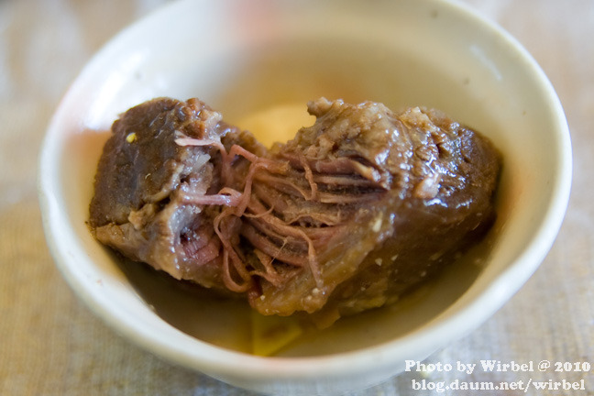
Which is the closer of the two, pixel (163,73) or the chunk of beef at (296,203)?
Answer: the chunk of beef at (296,203)
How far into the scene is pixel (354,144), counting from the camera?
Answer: 13.2 cm
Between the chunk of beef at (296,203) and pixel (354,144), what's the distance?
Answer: 1.6 cm
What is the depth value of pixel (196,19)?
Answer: 17.1 cm
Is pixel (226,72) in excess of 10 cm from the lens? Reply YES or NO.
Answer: YES
